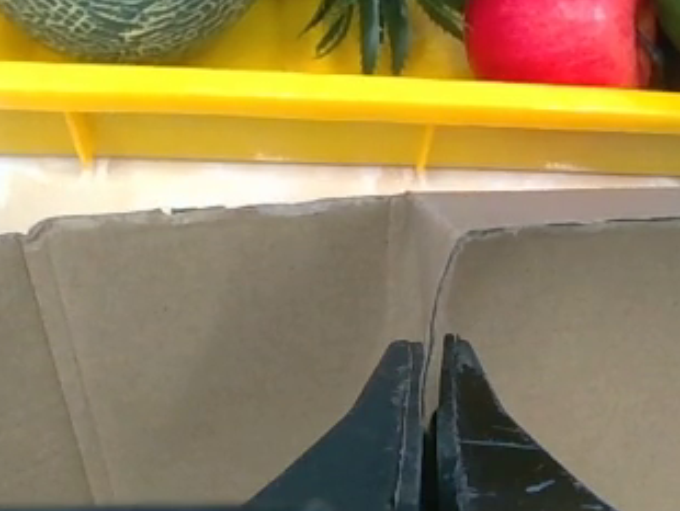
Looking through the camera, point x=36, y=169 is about 33.4 cm away.
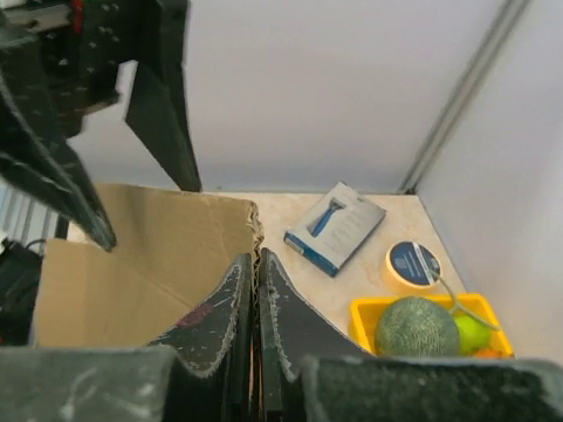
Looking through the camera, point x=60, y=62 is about 24.1 cm away.
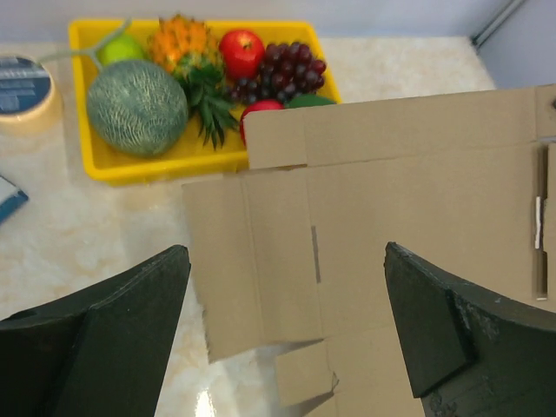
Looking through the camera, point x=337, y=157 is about 32.5 cm away.
